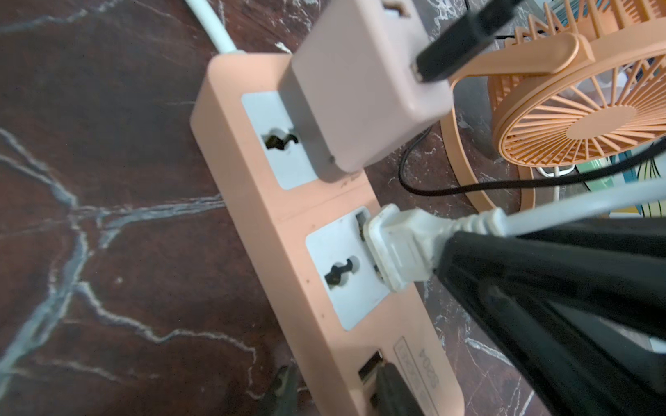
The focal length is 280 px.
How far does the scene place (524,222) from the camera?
7.1 centimetres

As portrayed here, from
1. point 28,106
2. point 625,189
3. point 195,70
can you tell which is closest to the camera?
point 625,189

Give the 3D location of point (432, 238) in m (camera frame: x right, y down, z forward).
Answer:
(0.031, 0.009, 0.085)

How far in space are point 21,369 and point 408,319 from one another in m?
0.12

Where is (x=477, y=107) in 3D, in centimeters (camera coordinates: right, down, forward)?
(14.5, -9.4, 28.0)

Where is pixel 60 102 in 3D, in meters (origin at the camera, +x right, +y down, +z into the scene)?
(-0.088, -0.032, 0.091)

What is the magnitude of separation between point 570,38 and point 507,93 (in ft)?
0.16

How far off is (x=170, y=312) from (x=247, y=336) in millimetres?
28

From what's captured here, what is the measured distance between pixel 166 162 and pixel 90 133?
0.075 feet

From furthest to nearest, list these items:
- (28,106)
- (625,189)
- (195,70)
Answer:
(195,70) → (28,106) → (625,189)

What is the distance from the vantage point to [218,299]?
0.10 metres

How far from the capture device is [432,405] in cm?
10.4

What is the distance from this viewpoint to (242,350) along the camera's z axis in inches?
3.96

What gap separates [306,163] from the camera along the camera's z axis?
10.1 centimetres

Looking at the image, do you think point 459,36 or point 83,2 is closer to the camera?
point 459,36

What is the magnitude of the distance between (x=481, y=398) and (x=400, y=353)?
0.11 m

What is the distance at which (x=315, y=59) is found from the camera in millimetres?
84

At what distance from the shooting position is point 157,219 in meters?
0.10

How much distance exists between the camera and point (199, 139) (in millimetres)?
108

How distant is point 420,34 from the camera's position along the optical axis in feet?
0.26

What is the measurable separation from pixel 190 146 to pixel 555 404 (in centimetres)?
13.7

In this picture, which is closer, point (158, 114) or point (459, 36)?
point (459, 36)

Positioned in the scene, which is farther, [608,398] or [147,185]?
[147,185]
